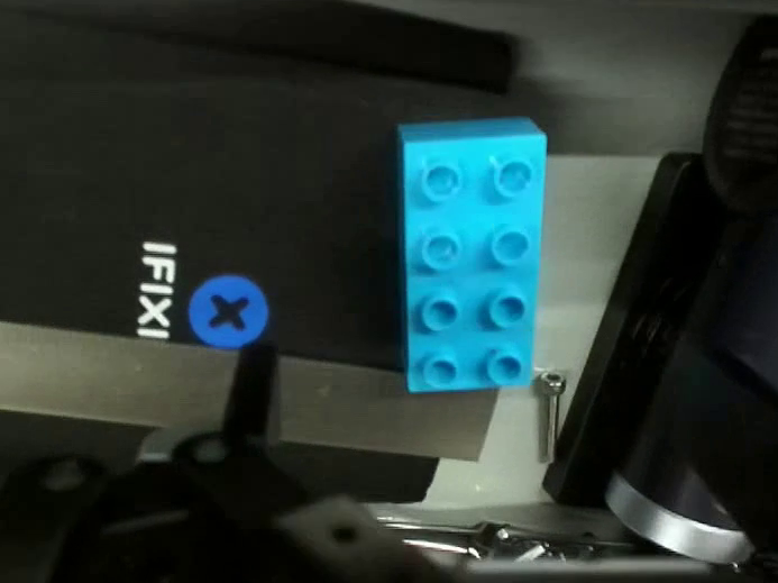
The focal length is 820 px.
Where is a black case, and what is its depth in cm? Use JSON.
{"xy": [7, 172], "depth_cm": 19.1}
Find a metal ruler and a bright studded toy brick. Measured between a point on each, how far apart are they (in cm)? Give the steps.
Metal ruler: at (62, 374), depth ≈ 20.5 cm
Bright studded toy brick: at (475, 256), depth ≈ 19.7 cm
Gap in the image plane ≈ 10.6 cm
Depth gap = 20.5 - 19.7 = 0.8 cm
Distance = sqrt(gap in the image plane^2 + depth gap^2) = sqrt(10.6^2 + 0.8^2) = 10.6 cm
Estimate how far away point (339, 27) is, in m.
0.192
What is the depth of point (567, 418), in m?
0.277
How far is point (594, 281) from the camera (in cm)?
26.5
